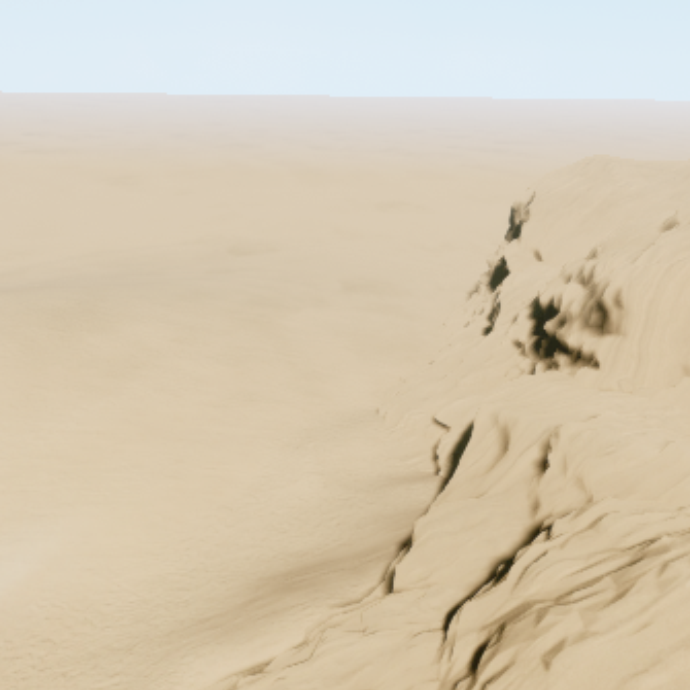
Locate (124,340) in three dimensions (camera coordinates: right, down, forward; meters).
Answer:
(-15.04, 0.02, 47.37)

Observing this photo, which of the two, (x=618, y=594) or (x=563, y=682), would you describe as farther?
(x=618, y=594)

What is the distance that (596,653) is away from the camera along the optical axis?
11732 millimetres

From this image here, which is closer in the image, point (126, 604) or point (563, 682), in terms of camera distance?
point (563, 682)

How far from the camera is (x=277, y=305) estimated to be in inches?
2437

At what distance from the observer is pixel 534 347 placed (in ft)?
131

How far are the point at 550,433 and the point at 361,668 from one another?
1149cm

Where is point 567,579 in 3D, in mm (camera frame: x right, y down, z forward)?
(5456, 5762, 15158)

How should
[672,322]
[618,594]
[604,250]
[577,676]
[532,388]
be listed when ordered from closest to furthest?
1. [577,676]
2. [618,594]
3. [672,322]
4. [532,388]
5. [604,250]

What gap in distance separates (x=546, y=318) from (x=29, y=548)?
30.3 meters

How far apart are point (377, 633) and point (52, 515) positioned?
67.6ft

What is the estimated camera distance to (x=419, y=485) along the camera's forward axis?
36045 millimetres

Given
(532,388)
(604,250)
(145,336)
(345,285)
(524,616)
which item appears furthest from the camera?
(345,285)

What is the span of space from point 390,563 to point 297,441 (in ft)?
46.0

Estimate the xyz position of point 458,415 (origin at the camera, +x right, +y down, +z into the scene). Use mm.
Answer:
(7078, 4455, 39933)

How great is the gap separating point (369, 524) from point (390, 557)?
4084 mm

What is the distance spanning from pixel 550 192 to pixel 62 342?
133 ft

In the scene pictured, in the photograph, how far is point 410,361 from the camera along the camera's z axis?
55.0m

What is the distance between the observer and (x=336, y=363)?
51.8 metres

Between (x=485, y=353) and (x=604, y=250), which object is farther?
(x=485, y=353)

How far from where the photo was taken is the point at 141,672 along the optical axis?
81.9 feet

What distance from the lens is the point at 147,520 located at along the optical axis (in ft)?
109

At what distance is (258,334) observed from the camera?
53.5 metres
